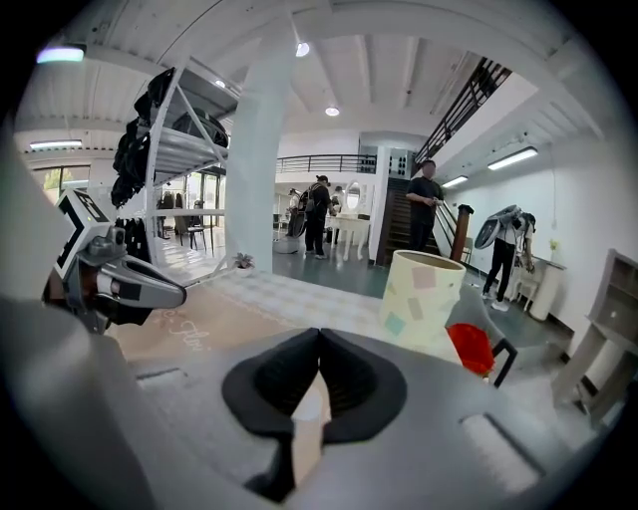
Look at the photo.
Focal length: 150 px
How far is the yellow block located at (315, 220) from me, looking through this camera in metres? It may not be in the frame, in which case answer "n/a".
n/a
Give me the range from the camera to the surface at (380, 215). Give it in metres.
2.40 m
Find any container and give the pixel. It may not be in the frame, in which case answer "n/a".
(424, 299)
